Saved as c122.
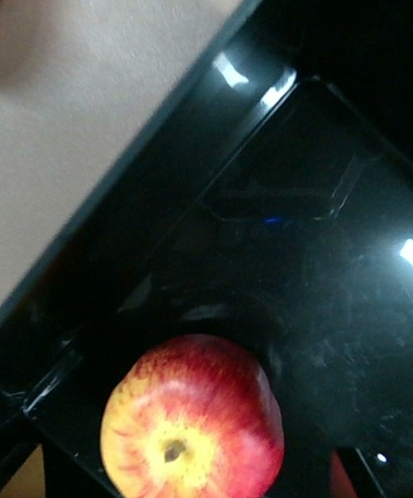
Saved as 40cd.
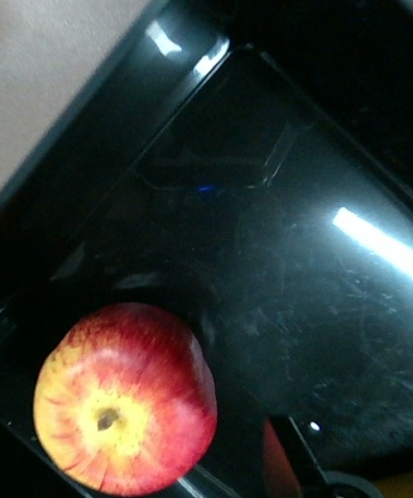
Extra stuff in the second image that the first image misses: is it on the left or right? right
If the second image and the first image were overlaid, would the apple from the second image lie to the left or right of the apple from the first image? left
